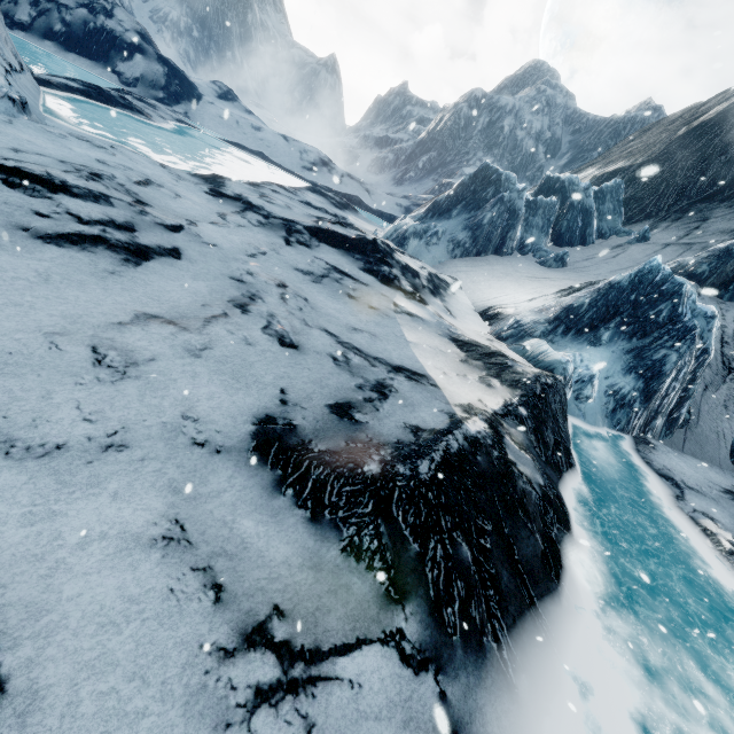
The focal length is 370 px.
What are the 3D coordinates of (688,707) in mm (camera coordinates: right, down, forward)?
(4653, 4919, 5309)

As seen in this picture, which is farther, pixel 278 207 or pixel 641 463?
pixel 278 207

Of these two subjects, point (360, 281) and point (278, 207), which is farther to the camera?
point (278, 207)

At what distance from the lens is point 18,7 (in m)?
32.2

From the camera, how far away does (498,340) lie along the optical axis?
51.7 feet

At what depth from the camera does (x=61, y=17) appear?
109ft

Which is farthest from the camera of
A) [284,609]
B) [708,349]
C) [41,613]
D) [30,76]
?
[30,76]

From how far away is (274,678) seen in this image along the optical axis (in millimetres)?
3057

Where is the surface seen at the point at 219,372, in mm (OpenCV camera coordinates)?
(-2367, 83, 5895)

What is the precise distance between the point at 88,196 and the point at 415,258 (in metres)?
16.8

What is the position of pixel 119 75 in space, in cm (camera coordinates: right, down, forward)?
(-2319, -2739, 3444)

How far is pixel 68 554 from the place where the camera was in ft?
10.4

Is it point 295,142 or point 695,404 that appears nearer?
point 695,404

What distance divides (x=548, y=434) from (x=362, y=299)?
679 centimetres

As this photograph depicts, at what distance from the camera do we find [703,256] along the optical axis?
19.8 m

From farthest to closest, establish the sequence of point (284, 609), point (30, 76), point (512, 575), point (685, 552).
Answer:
point (30, 76)
point (685, 552)
point (512, 575)
point (284, 609)

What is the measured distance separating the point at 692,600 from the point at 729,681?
1.59 metres

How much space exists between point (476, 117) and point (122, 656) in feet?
259

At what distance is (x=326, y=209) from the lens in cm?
2481

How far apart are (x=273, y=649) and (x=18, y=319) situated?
17.6 feet

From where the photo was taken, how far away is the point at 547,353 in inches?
535

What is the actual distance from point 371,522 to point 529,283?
20.9 m

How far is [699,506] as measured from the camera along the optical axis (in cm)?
1067
